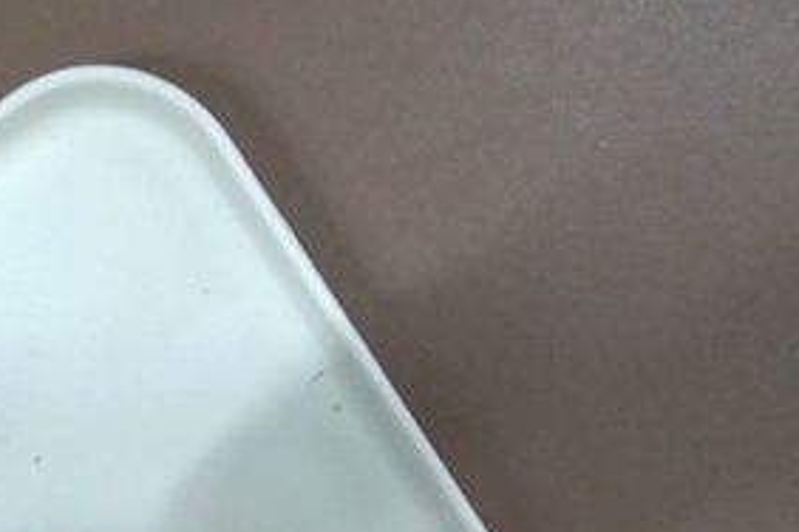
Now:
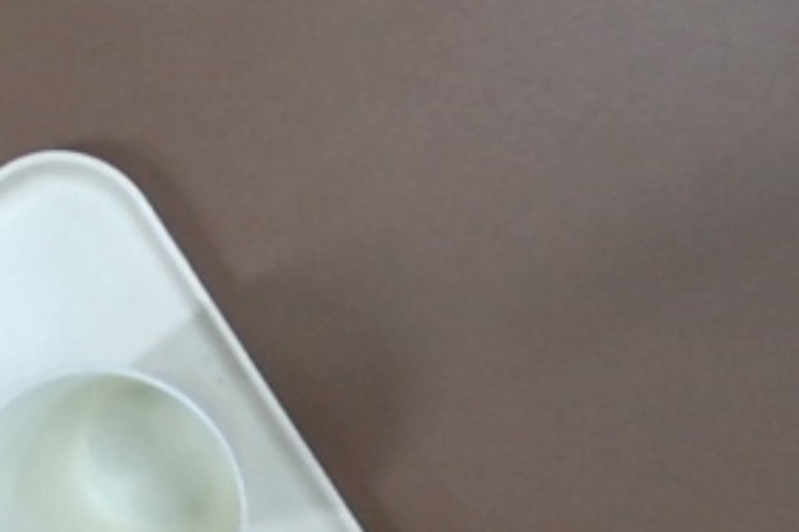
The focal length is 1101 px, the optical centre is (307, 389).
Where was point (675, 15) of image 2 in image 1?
out of view
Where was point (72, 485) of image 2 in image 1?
out of view
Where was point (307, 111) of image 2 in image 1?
[468, 4]
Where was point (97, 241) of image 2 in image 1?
[157, 203]
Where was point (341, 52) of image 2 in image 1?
out of view
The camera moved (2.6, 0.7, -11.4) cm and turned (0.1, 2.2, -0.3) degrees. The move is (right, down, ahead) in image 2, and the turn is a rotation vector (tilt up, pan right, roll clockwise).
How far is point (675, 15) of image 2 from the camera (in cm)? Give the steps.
Match in image 1: out of view, so can't triangulate
Estimated depth ≈ 33.8 cm
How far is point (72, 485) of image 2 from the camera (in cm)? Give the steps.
Match in image 1: out of view, so can't triangulate
Estimated depth ≈ 36.1 cm
